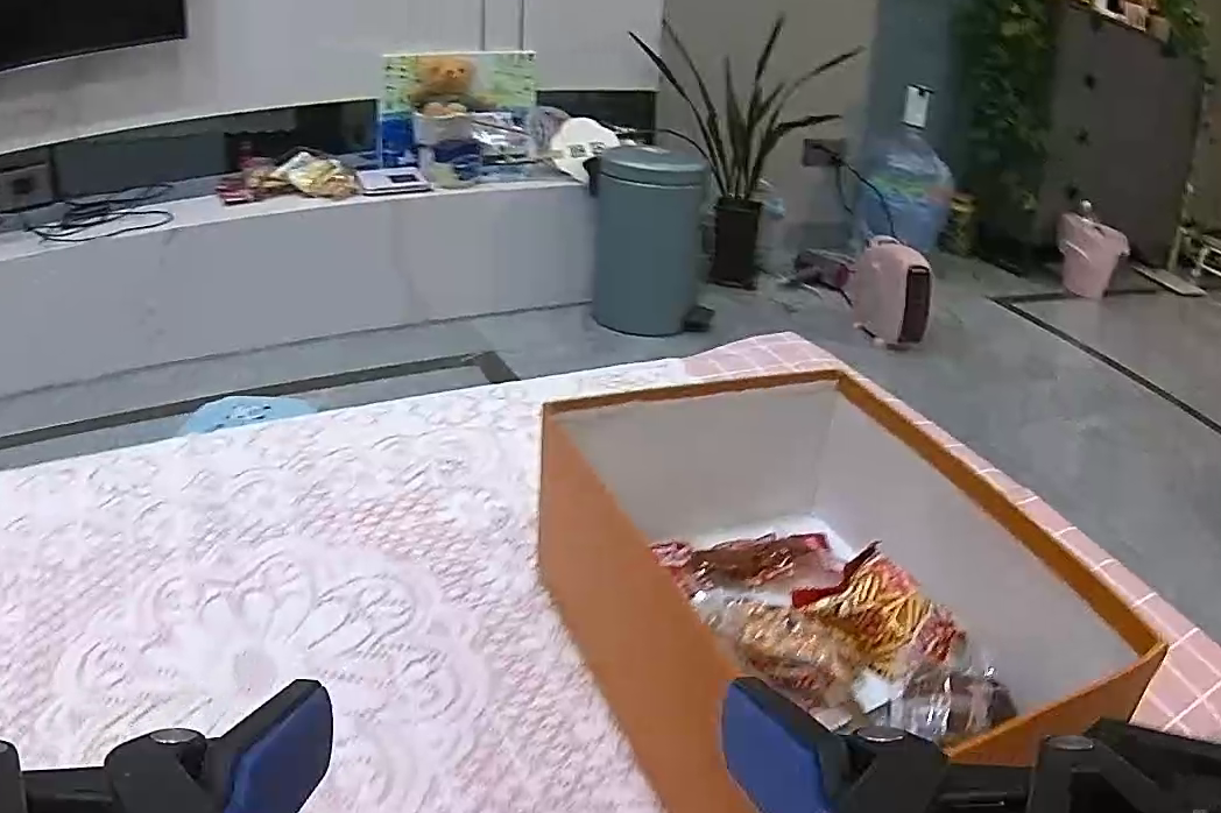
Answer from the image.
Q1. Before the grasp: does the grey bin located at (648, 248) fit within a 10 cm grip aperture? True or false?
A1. false

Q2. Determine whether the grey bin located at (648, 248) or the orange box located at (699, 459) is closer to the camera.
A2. the orange box

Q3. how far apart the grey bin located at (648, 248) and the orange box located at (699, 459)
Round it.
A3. 54 in

